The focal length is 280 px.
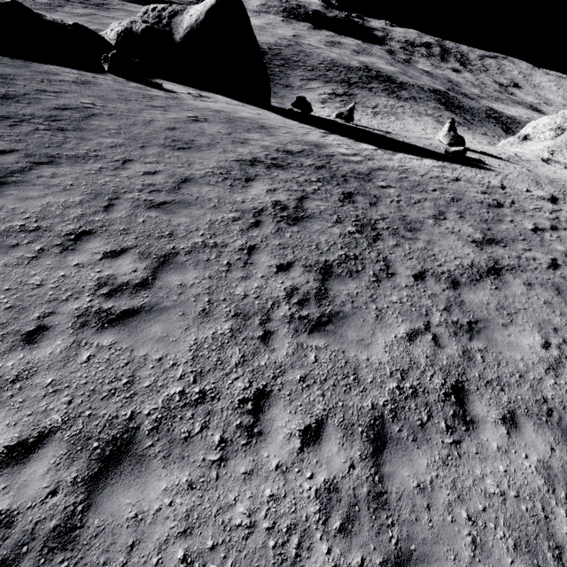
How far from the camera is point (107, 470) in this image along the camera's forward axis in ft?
12.7

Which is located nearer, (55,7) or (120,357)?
(120,357)

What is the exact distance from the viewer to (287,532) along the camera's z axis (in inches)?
149

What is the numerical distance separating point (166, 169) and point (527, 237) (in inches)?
574

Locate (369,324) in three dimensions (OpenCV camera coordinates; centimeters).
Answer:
(205, 98, 673)

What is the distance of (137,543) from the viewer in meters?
3.44

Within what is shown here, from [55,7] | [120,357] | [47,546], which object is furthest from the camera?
[55,7]

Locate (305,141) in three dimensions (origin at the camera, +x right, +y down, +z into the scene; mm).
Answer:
(1202, -7876, 15703)

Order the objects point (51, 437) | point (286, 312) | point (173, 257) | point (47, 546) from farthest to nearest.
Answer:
1. point (173, 257)
2. point (286, 312)
3. point (51, 437)
4. point (47, 546)

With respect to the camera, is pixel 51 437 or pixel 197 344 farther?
pixel 197 344

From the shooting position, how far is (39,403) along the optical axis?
14.0 ft

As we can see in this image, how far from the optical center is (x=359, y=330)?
6531 millimetres

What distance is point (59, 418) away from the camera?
417cm

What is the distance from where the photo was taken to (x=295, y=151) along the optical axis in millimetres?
13695

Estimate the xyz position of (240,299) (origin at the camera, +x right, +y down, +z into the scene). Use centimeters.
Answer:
(-98, 38, 649)

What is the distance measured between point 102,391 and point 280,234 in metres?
5.86

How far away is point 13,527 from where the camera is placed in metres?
3.33

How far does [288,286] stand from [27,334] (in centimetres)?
513

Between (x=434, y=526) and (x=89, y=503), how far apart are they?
4761 mm

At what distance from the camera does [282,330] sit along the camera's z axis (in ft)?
20.1

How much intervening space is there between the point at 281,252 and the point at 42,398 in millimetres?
5751

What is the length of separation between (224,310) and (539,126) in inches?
1972

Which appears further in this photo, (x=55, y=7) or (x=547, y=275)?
(x=55, y=7)
